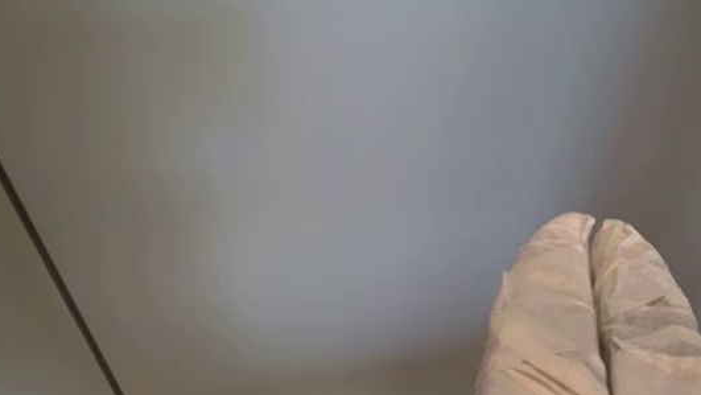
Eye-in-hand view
The image puts point (118, 45) at a depth of 0.381 metres.
Comparing point (466, 231) and point (365, 32), the more distant object is point (466, 231).
The camera is separated from point (137, 251) by 0.446 metres.
The distance from the camera to point (309, 159) is 0.429 metres.
